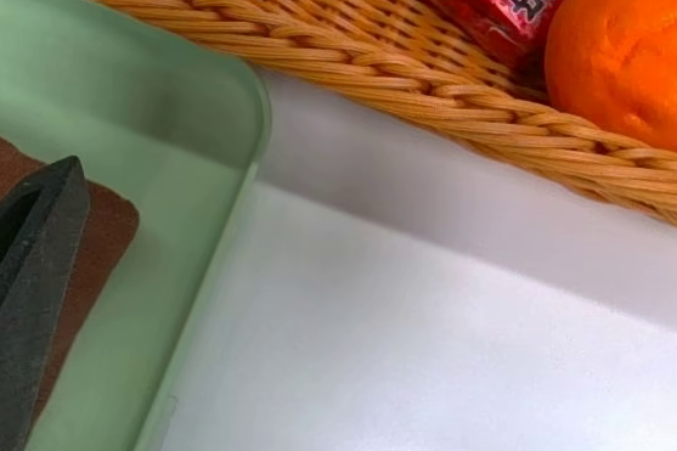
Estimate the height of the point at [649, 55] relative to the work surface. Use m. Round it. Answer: 0.08
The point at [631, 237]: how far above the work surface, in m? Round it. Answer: 0.00
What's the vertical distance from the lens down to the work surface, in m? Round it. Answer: 0.29
